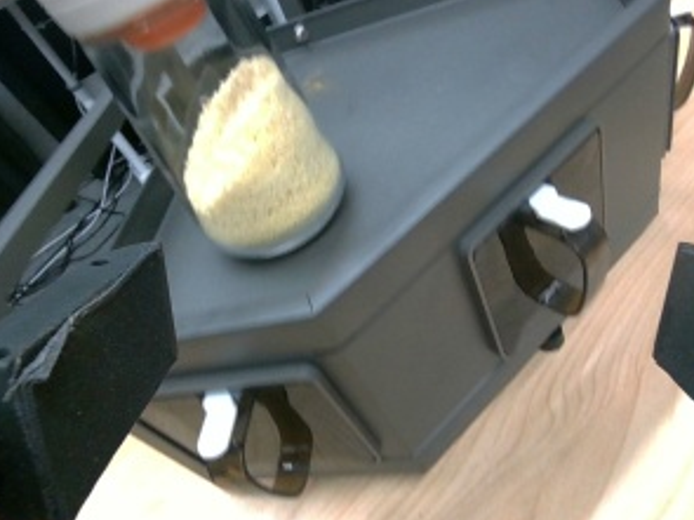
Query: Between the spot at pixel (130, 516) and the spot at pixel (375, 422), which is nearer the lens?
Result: The spot at pixel (375, 422)
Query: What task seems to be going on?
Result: Handling a container of yellow grains
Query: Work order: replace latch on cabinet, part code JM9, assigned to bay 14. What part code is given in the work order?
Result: The part code given is JM9.
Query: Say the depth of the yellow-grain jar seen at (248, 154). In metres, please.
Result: 0.202 m
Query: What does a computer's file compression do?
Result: It reduces the amount of storage space that a file takes up.
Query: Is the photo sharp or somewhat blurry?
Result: Somewhat blurry
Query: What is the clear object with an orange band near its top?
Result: It is a clear container, like a jar or bottle, holding pale yellow grains or powder.
